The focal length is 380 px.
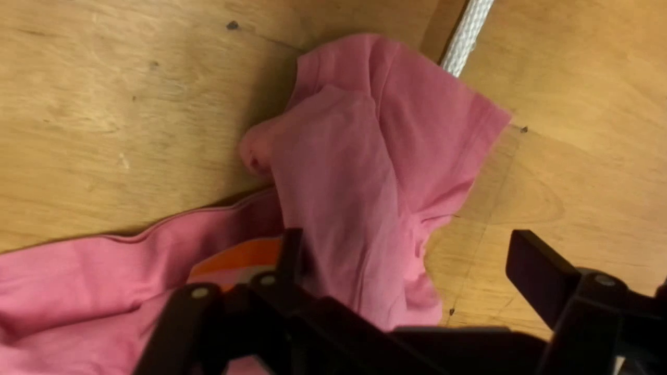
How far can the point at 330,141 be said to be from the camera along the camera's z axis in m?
0.183

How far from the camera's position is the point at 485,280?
0.310 meters

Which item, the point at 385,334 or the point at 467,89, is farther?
the point at 467,89

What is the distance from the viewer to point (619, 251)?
1.127 feet

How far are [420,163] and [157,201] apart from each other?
0.512 feet

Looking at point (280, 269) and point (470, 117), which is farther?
point (470, 117)

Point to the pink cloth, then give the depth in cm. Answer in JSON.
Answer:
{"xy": [338, 155], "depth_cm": 18.3}

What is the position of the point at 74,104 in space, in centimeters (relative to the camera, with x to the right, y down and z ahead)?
(-13.4, -4.4, 19.7)

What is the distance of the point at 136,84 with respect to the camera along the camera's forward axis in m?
0.202

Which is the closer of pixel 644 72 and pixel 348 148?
pixel 348 148

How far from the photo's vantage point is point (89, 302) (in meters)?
0.225

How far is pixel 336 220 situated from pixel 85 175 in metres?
0.142

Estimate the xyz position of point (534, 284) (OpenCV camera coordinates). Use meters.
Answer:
(0.073, 0.035, 0.140)

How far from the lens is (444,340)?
0.092 m

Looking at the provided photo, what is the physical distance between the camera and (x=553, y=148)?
0.290 meters

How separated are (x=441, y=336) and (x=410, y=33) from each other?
193 millimetres

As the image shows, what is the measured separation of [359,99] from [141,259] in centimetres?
15.5

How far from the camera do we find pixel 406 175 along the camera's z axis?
0.742 feet
